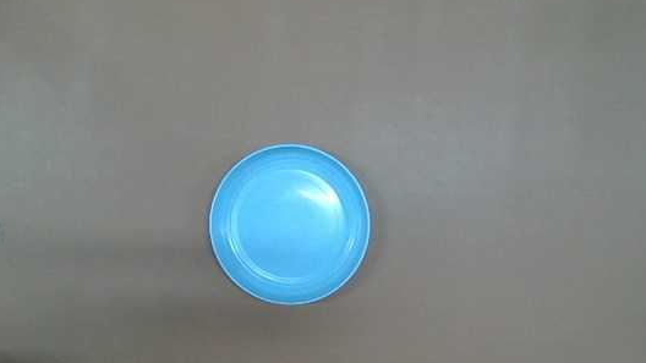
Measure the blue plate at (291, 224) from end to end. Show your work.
True span ≈ 19.9 cm
Edges: (209, 224), (371, 224)
Span in the image = 371 - 209 = 162 px
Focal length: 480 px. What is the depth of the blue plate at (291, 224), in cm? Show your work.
Distance = focal length × true span / span in the image = 480 × 19.9 / 162 = 59.0 cm
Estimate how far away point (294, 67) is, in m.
0.59
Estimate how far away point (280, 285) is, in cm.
59.6
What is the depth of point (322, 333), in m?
0.61
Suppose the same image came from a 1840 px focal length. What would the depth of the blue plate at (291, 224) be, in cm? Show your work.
Distance = focal length × true span / span in the image = 1840 × 19.9 / 162 = 226.0 cm
